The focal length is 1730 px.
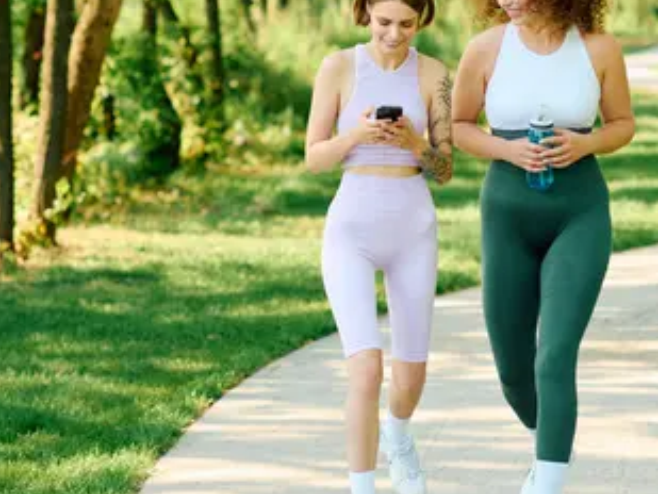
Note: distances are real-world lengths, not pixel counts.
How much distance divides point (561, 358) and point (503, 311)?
338 mm

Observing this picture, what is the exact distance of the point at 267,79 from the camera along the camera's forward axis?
2554 centimetres

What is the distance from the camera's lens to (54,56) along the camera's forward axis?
44.1 ft

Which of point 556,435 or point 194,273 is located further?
point 194,273

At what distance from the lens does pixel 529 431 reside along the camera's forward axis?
22.2 feet

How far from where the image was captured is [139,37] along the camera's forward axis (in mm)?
19765

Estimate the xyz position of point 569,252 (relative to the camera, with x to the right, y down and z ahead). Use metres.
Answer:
(0.76, 0.02, 5.50)

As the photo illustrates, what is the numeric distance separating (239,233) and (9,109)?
9.69 ft

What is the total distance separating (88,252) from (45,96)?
1286 mm

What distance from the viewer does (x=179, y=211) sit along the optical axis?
17.4m

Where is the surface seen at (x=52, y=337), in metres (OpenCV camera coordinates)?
(-1.58, 0.52, 9.88)

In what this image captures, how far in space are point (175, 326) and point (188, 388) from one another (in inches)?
73.6

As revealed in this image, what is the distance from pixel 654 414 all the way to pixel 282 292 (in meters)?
4.24

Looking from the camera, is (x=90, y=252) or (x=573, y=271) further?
(x=90, y=252)

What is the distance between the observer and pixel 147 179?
19720 millimetres

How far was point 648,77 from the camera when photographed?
48298 millimetres

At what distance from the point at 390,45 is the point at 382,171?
400 mm

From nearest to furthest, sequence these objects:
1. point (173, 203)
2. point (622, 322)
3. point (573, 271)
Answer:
point (573, 271) < point (622, 322) < point (173, 203)

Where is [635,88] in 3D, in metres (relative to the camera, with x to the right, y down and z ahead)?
(7.48, -3.87, 42.25)

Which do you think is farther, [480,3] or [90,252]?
[90,252]

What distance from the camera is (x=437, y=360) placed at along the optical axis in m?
9.03

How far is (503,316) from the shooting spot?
18.9ft

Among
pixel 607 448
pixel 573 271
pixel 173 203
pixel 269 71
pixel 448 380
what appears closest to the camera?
pixel 573 271
